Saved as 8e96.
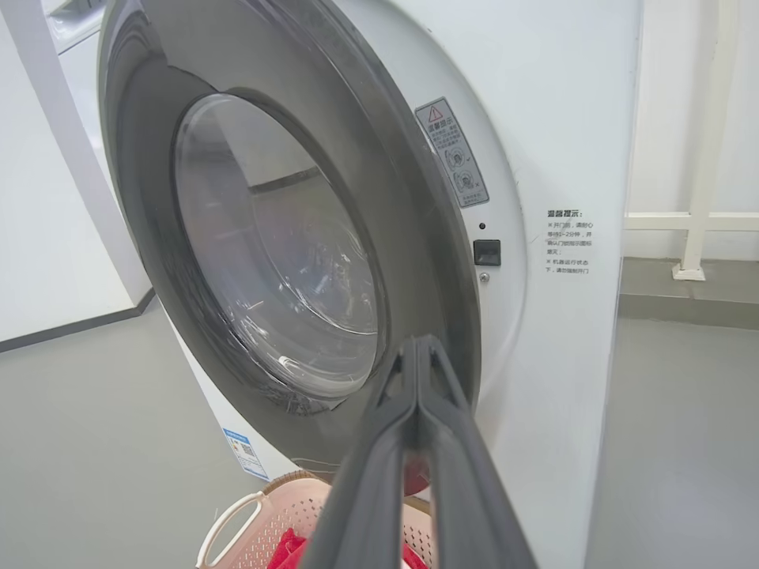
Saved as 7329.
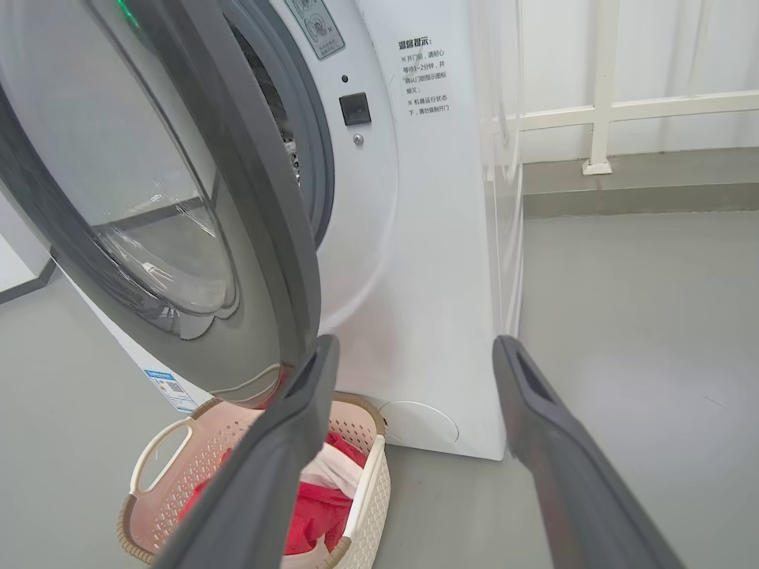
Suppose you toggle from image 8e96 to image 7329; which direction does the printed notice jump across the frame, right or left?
Left.
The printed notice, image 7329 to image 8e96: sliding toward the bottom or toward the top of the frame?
Toward the bottom.
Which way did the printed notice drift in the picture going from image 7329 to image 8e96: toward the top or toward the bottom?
Toward the bottom.
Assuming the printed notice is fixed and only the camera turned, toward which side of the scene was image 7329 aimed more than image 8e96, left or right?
Right.
